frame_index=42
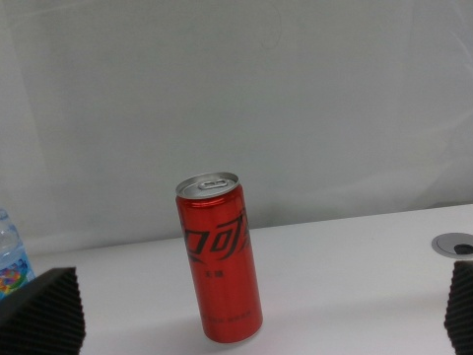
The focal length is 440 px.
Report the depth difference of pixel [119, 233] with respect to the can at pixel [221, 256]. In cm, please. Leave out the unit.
27.0
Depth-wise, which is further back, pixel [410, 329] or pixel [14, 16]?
pixel [14, 16]
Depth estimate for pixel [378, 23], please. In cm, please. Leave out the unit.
54.6
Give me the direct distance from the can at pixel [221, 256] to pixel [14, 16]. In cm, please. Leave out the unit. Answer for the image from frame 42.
38.9
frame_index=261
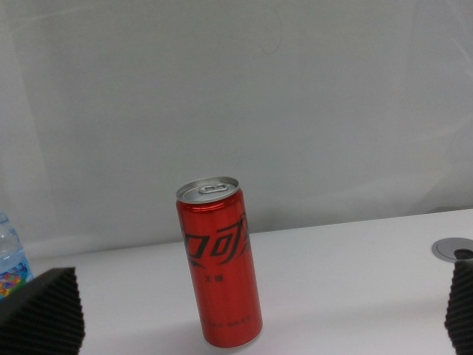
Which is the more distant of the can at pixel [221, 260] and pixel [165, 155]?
pixel [165, 155]
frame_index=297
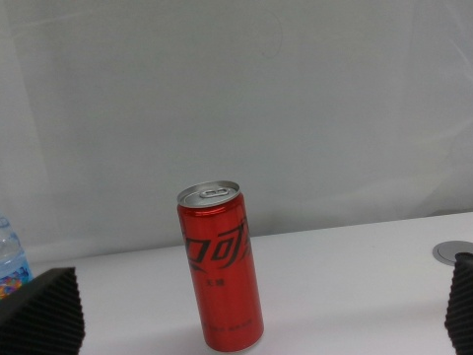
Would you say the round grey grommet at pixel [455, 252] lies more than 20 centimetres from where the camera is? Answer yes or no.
yes
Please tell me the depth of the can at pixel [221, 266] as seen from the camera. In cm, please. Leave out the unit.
36.0
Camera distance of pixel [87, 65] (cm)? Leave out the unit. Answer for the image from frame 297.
54.9
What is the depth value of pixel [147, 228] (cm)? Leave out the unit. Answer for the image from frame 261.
62.5
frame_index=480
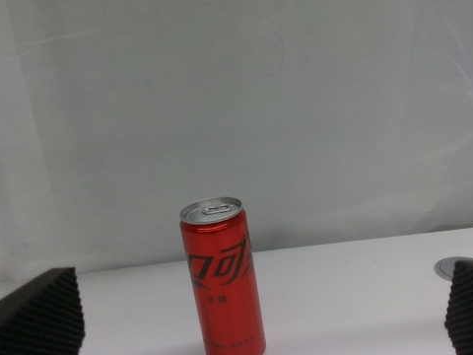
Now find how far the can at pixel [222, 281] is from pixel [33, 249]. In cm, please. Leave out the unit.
37.7
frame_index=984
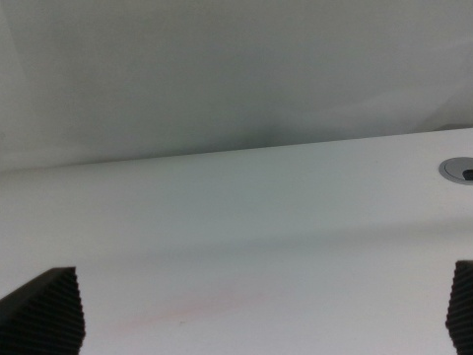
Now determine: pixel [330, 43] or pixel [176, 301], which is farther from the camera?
pixel [330, 43]
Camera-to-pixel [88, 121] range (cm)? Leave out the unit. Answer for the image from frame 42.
57.2
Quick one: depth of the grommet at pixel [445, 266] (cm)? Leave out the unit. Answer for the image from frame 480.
50.5
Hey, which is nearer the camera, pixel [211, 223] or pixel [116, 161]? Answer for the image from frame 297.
pixel [211, 223]
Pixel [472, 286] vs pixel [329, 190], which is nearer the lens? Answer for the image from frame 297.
pixel [472, 286]
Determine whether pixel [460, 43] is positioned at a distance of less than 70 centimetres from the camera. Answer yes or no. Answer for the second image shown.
yes
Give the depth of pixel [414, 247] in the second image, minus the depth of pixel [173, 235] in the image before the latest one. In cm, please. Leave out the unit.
-11.1
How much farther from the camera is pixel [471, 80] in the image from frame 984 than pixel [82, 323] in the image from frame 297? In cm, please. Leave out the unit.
45.0
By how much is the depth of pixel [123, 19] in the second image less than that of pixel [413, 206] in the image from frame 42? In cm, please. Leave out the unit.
10.3
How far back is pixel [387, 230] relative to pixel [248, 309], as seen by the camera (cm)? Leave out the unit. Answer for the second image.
17.8
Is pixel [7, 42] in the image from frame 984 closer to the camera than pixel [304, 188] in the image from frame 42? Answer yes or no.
yes
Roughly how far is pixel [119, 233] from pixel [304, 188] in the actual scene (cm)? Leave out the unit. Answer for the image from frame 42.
26.7
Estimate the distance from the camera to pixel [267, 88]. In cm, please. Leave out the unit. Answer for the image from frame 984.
56.6
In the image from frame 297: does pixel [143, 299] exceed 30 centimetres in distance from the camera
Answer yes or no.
yes
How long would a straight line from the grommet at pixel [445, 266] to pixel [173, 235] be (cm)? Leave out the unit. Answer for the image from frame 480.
34.8
